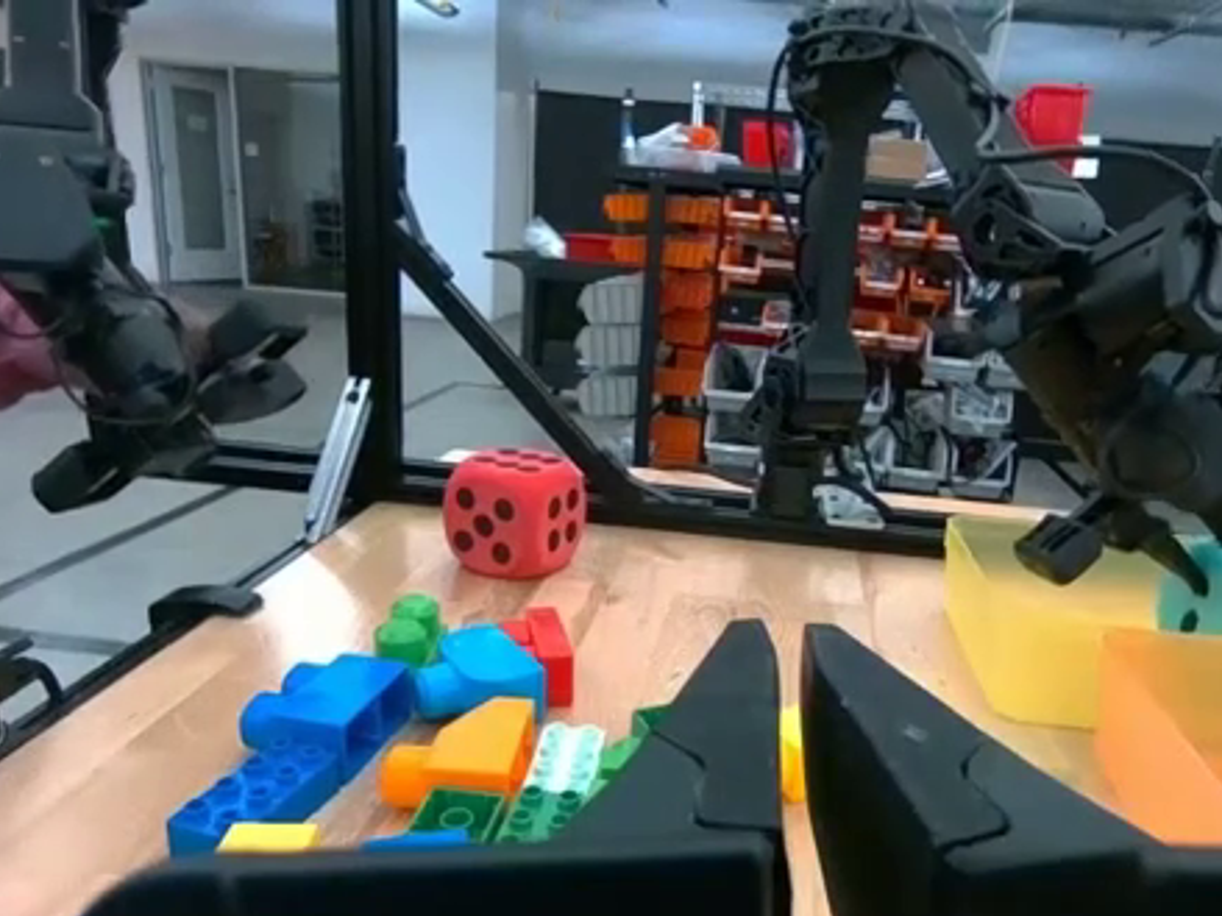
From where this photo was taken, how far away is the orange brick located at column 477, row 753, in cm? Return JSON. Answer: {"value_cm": 39.2}
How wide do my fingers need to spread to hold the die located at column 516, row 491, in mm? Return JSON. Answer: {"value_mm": 102}
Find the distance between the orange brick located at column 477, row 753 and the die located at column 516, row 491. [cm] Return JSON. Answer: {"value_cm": 26.6}
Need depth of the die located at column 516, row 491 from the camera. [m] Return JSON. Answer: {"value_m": 0.628}
